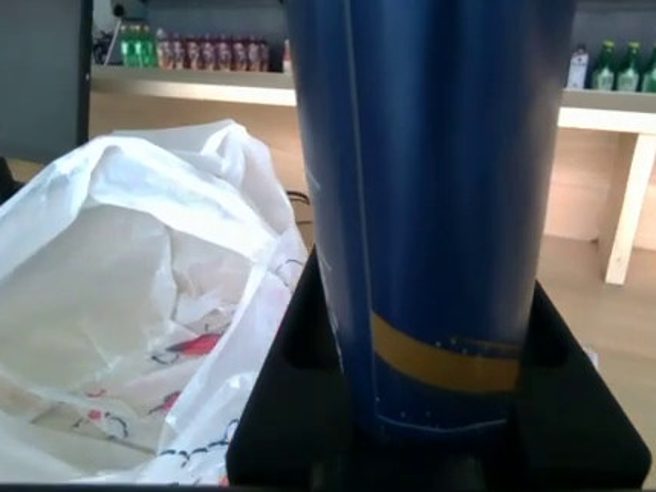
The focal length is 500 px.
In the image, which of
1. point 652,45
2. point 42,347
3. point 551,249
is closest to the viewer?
point 42,347

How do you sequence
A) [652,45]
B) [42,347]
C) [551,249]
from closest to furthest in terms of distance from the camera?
[42,347] → [551,249] → [652,45]

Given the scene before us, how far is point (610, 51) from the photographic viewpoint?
162.1 cm

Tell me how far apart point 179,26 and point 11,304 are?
2.260 meters

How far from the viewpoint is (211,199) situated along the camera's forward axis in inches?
14.31

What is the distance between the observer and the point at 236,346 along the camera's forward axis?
0.322 metres

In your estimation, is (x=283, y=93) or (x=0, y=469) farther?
(x=283, y=93)

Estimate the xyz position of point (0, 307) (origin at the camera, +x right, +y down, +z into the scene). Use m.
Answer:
(-0.229, 0.043, 0.374)

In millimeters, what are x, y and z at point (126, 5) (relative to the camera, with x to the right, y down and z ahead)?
(-930, -1121, 2386)

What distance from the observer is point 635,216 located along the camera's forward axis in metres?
0.460

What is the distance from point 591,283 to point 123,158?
0.425m

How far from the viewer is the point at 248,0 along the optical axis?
2.127 m

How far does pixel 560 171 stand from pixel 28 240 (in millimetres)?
497

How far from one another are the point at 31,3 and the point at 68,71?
0.062 meters

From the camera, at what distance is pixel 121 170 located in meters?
0.372

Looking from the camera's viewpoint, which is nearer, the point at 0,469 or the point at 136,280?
the point at 0,469

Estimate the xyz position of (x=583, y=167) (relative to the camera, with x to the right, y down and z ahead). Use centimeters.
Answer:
(27.3, -8.4, 51.0)

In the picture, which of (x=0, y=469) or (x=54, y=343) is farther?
(x=54, y=343)

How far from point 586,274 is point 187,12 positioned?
228.0cm

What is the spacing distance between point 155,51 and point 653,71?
1.991 m

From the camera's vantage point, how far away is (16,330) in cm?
38.1

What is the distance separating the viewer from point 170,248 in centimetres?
48.0

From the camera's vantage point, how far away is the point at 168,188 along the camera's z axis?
374 millimetres
